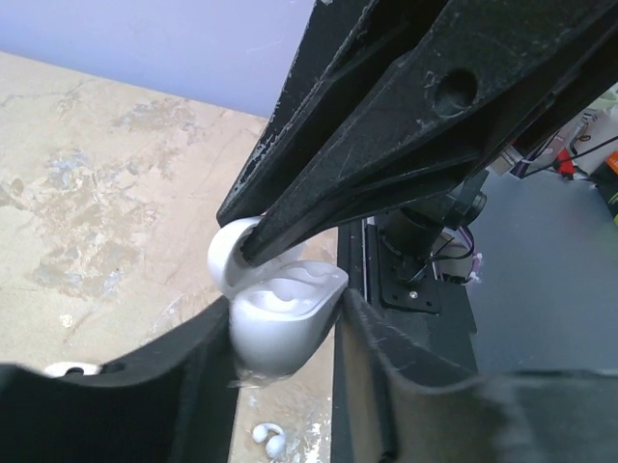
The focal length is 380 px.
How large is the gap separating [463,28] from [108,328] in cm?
35.9

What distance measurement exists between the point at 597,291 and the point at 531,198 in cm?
19.4

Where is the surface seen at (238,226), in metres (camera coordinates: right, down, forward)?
(-0.023, -0.002, 0.112)

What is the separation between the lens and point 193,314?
36.1 centimetres

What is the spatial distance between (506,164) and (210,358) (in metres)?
0.109

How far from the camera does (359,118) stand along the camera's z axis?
0.284 ft

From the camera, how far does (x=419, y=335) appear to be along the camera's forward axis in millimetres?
401

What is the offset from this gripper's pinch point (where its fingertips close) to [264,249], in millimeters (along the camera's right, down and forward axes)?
(-7, -20, -34)

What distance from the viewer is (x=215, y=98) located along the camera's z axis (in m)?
0.659

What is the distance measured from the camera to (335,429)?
1.053ft

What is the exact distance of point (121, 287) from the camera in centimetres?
36.1

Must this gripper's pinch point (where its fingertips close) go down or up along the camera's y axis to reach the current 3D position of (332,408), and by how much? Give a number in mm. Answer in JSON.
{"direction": "down", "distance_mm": 130}

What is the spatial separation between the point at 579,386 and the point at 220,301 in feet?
0.345

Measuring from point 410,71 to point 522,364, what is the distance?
0.425 meters

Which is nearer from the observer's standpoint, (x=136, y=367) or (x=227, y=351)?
(x=136, y=367)

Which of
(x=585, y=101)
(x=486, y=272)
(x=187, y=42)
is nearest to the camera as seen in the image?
(x=585, y=101)

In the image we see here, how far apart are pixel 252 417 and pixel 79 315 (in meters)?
0.178

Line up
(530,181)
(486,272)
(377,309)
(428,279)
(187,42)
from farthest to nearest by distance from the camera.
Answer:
(530,181) > (187,42) > (486,272) > (428,279) > (377,309)

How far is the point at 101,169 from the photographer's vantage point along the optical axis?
1.515 ft

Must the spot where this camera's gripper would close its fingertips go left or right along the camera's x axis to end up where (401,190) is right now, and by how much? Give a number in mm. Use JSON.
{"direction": "right", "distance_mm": 37}

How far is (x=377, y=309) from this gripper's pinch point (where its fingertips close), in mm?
284

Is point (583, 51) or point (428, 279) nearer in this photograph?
point (583, 51)

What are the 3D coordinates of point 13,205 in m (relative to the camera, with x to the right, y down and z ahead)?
(-0.321, -0.030, 0.395)

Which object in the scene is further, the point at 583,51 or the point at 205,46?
the point at 205,46

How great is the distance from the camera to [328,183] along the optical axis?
0.096 metres

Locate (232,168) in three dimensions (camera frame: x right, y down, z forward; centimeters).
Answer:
(-11.6, -9.2, 52.5)

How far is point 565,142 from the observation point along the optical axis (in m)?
0.696
